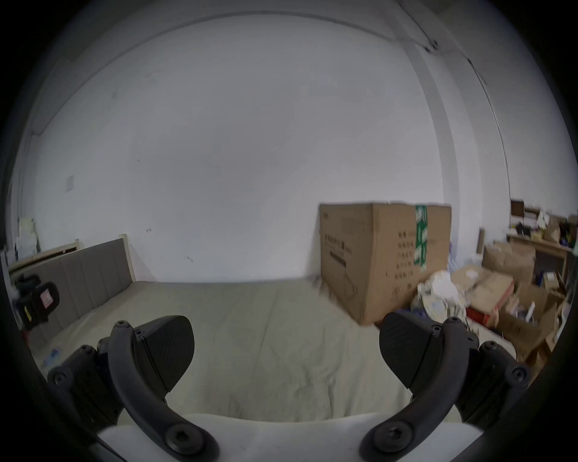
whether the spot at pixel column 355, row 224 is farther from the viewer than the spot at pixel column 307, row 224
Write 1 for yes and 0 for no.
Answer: 0
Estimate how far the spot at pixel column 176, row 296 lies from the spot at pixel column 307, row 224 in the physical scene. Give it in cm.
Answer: approx. 96.5 cm
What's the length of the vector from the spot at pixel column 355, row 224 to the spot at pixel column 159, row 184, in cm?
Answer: approx. 126.6 cm
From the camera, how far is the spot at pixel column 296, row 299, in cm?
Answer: approx. 86.2 cm
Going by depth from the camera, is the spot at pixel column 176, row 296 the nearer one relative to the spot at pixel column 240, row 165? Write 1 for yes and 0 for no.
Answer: 1
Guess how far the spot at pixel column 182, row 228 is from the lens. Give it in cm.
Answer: approx. 103.0 cm
